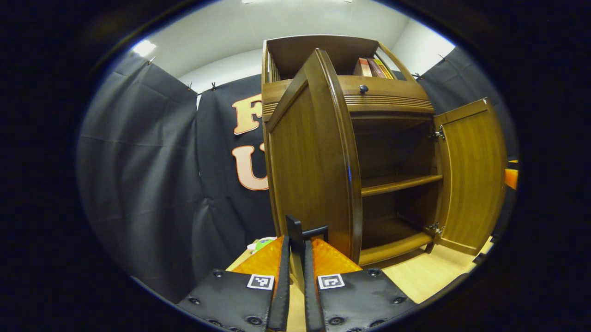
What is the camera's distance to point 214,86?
99.6 centimetres

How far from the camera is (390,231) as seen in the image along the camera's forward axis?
20.31 inches

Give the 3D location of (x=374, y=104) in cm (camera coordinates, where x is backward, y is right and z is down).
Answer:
(-33.0, 22.1, -19.9)

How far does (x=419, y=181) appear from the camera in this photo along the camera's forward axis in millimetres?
321

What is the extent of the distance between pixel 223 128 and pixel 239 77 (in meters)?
0.624

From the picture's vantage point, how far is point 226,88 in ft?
3.140

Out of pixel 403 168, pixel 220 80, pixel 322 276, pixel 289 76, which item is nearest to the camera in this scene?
pixel 322 276

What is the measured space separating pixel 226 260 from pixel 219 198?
506 mm

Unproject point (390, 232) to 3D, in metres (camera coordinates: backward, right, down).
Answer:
(-0.507, 0.439, 0.333)

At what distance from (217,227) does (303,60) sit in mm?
1293

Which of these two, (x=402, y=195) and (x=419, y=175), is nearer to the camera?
(x=419, y=175)

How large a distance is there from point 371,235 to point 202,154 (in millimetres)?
1145

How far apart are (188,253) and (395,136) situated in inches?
52.65

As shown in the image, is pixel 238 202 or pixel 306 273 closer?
pixel 306 273

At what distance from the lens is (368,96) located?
334 millimetres

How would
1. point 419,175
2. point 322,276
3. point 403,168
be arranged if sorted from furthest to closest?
point 403,168
point 419,175
point 322,276

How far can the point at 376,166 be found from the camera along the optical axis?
66.7 centimetres

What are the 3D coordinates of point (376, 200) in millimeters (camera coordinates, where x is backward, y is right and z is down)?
(-674, 434, 192)

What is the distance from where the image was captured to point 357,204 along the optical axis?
11.5 centimetres

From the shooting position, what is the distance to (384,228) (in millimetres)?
569

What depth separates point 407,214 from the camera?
54.5 centimetres

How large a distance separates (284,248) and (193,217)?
865 millimetres

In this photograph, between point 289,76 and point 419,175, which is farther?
point 289,76
